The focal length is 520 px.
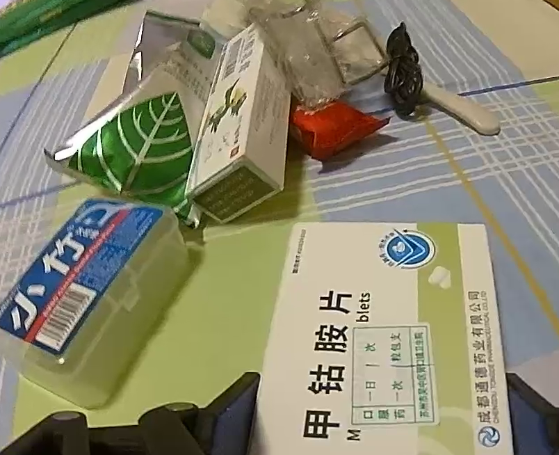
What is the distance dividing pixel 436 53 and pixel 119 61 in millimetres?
255

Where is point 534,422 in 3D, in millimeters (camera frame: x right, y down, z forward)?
(59, 46, 105)

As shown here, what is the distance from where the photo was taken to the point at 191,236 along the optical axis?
243 mm

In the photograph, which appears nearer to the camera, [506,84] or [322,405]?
[322,405]

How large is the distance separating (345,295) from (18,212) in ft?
0.740

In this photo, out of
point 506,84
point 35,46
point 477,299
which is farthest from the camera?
point 35,46

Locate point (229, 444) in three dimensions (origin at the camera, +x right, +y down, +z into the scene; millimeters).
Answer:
(-14, 51, 117)

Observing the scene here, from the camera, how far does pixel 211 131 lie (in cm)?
24.5

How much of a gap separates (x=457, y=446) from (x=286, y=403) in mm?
47

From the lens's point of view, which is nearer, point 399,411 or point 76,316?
point 399,411

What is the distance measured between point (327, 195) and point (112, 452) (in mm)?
174

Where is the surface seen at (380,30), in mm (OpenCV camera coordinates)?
(70, -146, 360)

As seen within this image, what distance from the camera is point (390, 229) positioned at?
179mm

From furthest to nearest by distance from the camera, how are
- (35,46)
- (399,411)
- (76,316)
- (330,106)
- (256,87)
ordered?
(35,46) → (330,106) → (256,87) → (76,316) → (399,411)

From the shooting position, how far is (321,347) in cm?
14.8

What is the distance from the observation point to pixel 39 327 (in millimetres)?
177

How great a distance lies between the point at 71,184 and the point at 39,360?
0.149 meters

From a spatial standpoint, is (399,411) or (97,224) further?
(97,224)

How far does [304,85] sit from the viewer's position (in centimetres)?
25.5

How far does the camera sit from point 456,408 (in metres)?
0.125

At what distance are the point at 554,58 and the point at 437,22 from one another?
0.312 feet

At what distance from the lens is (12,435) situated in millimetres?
182

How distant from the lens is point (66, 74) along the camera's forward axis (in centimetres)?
41.9
